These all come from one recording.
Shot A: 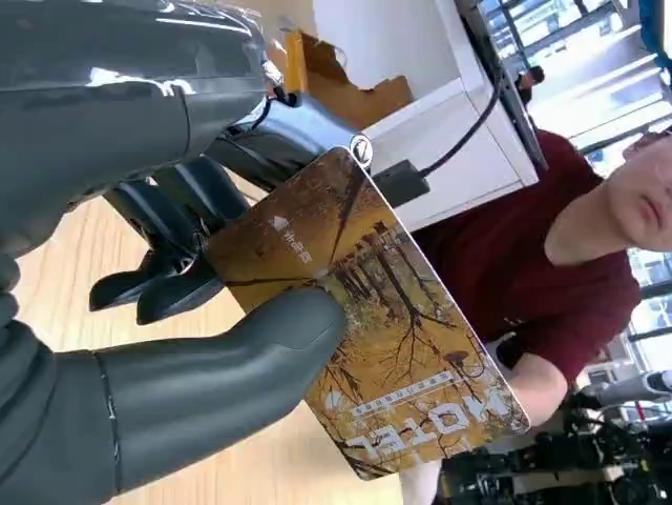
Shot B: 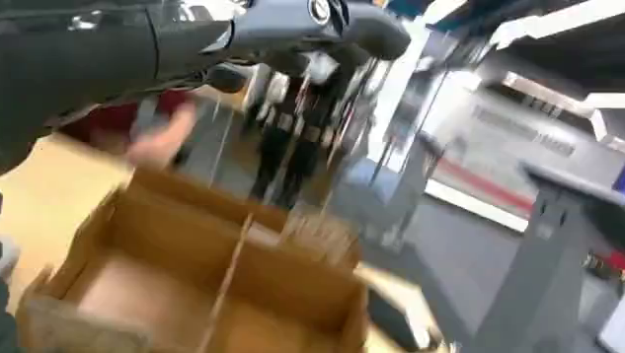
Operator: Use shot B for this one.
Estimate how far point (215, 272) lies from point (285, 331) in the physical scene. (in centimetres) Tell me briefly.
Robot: The distance separating point (285, 331) and point (215, 272) is roughly 6.8 centimetres.
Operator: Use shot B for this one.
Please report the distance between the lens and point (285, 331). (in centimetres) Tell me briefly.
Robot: Point (285, 331) lies at roughly 31.3 centimetres from the camera.
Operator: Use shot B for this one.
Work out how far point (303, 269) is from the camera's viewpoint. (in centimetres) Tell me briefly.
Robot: From the lens, point (303, 269) is about 31.5 centimetres away.
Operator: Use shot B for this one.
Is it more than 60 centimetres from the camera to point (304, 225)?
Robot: No
